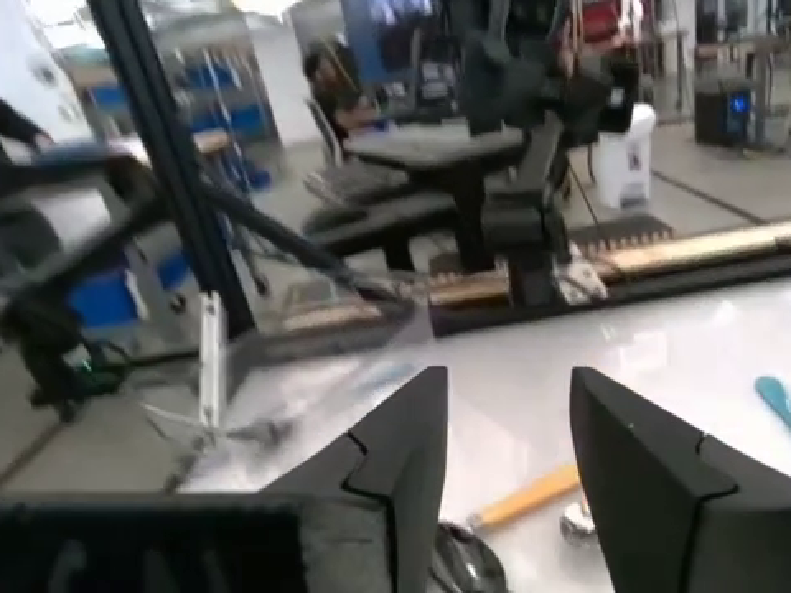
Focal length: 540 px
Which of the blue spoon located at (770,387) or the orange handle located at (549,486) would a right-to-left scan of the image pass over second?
the orange handle
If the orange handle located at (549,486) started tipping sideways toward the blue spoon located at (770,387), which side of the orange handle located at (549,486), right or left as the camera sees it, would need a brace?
right
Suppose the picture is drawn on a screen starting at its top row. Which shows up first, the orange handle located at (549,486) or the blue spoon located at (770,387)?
the blue spoon
